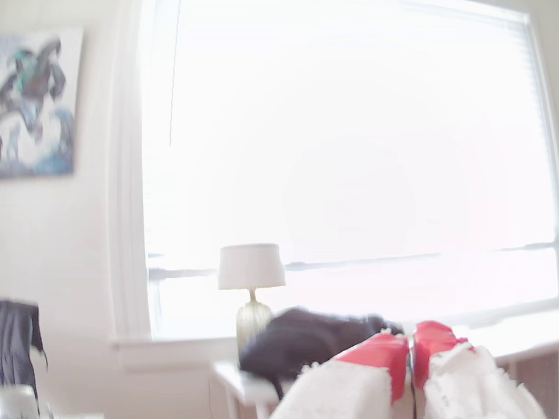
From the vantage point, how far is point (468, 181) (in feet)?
6.008

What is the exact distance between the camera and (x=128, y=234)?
153.8cm

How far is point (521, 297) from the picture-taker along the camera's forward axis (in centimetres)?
182.5

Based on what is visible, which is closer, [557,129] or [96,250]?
[96,250]

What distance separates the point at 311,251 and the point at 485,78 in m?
0.902

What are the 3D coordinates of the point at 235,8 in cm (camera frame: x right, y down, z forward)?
(-16.0, -64.8, 173.1)

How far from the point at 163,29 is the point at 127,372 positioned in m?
1.026

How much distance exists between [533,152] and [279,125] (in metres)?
0.943

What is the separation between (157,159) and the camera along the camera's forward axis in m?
1.601

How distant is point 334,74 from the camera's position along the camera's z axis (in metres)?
1.773

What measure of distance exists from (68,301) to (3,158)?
1.535ft

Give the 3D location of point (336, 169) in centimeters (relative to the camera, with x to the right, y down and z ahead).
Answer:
(17.1, -12.2, 172.6)

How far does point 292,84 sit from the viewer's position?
1.733 metres

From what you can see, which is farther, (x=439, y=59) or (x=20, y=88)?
(x=439, y=59)

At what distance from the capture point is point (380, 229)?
1733 mm

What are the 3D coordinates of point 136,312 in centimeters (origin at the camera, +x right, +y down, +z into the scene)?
(-40.5, 28.1, 151.6)

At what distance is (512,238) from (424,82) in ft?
2.032

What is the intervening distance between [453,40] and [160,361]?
1460 mm

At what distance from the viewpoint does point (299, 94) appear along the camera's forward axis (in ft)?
5.687

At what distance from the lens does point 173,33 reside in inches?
65.70
